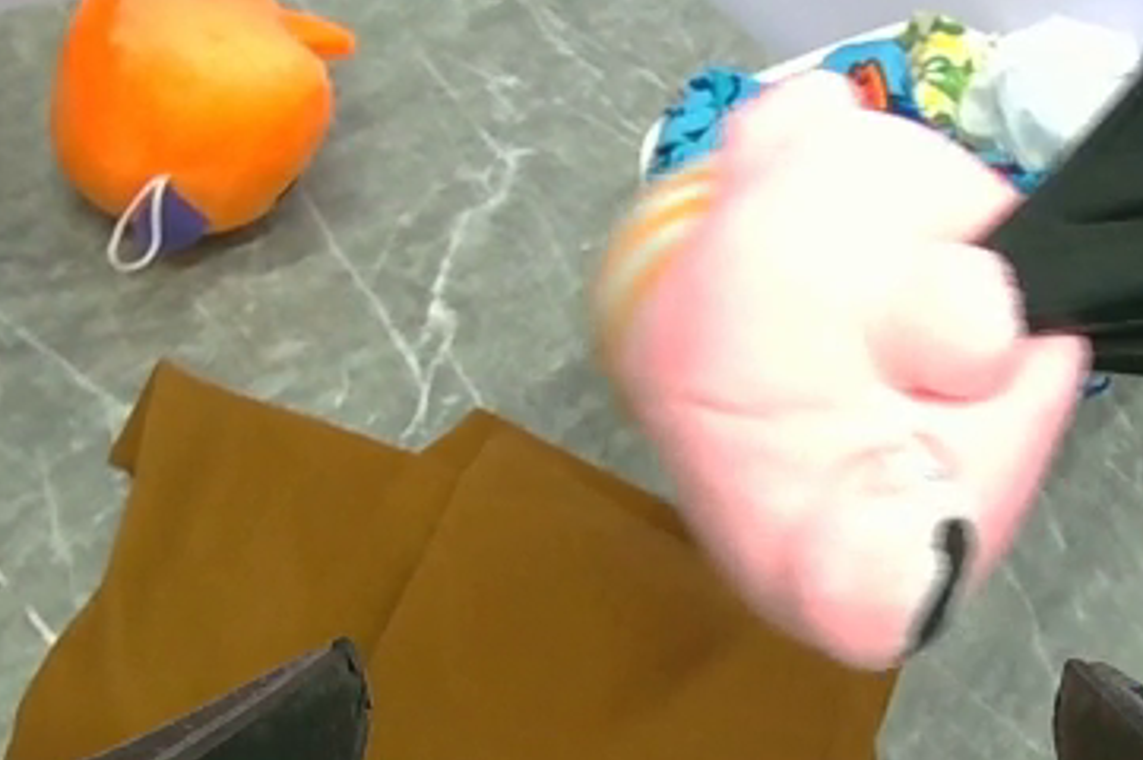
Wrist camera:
**Is the right half of the image free of the pink plush?**
no

**Suppose two grippers wait at opposite side edges of the image. Which one, left or right, has the shorter reach to the pink plush?**
right

